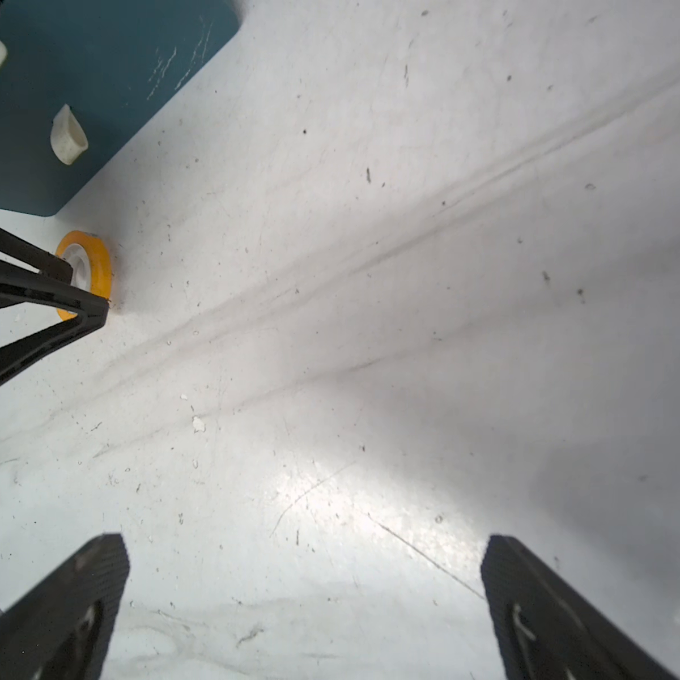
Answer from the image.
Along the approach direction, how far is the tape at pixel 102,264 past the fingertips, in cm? 14.8 cm
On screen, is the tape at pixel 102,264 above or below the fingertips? Above
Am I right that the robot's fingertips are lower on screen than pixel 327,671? No
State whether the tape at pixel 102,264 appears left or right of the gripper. Left
